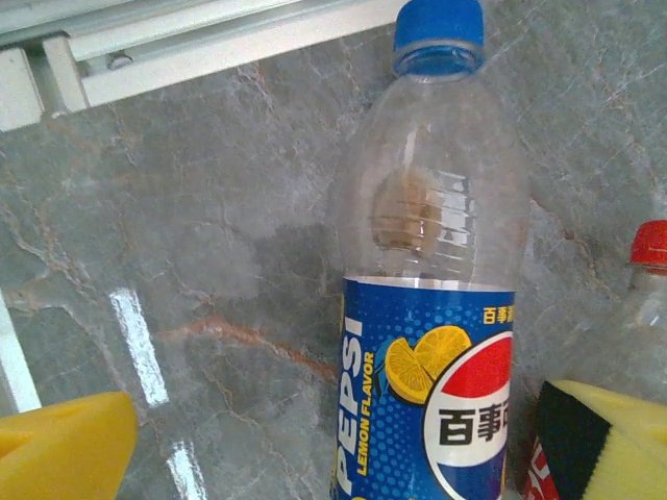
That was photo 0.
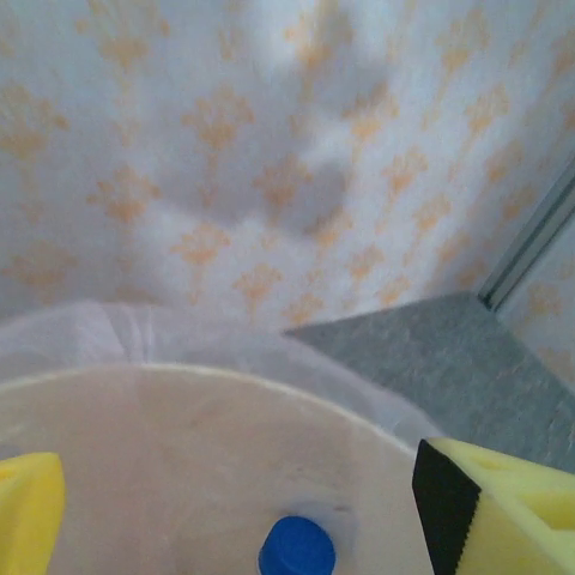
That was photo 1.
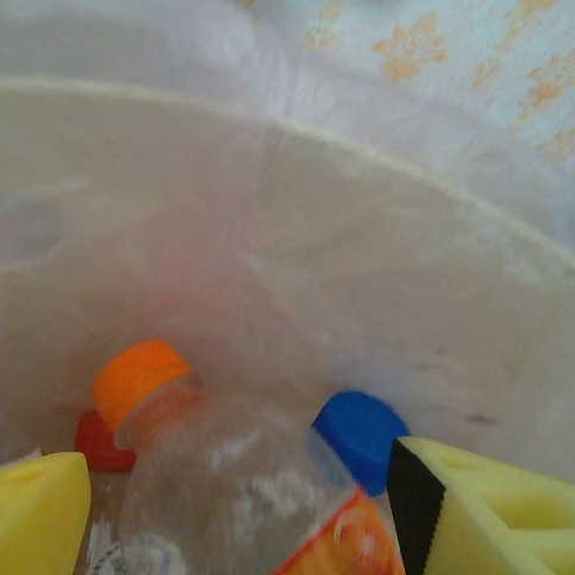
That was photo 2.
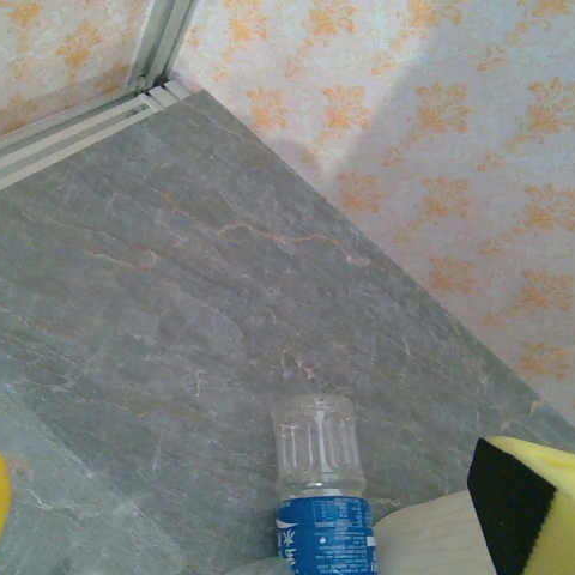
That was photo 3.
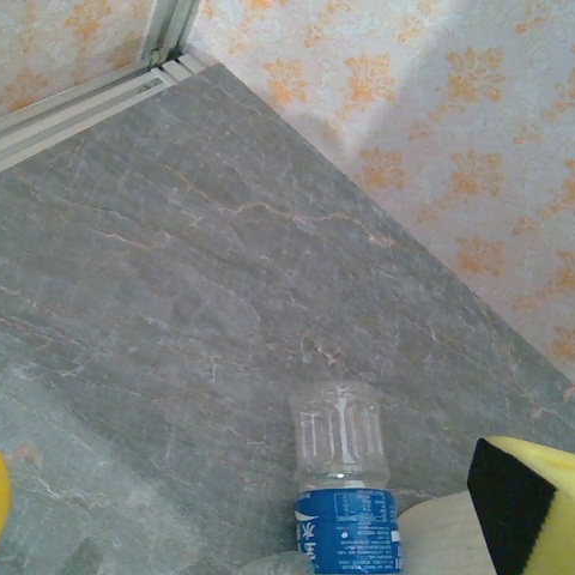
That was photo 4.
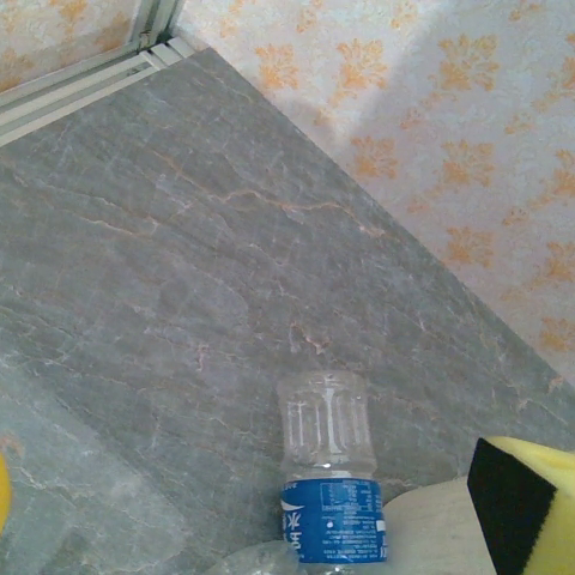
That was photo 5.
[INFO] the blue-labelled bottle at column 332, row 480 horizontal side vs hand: right
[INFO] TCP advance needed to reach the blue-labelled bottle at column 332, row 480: 14.0 centimetres
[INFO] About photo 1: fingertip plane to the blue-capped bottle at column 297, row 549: 6.2 centimetres
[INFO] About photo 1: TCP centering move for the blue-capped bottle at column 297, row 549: right 2.6 centimetres / down 11.4 centimetres
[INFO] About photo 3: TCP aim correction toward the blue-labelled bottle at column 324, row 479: right 5.9 centimetres / down 18.2 centimetres
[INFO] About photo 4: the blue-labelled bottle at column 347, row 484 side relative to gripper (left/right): right
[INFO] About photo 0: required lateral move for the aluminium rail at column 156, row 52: left
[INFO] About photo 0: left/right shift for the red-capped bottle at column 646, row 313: right 12.1 centimetres
